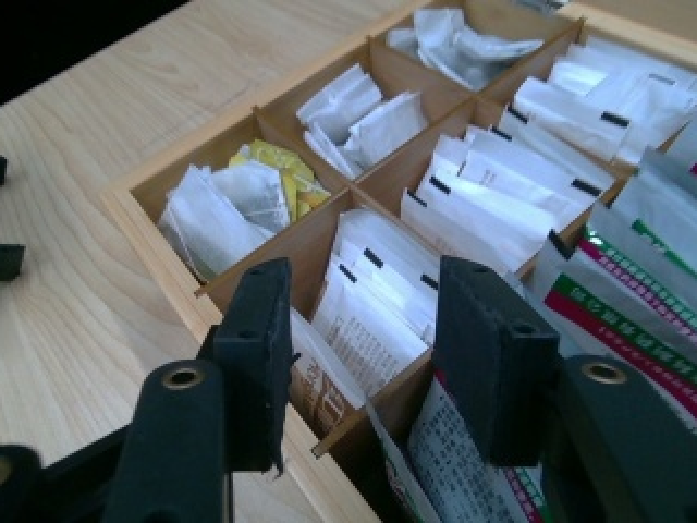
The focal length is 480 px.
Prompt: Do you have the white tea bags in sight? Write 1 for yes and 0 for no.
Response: 1

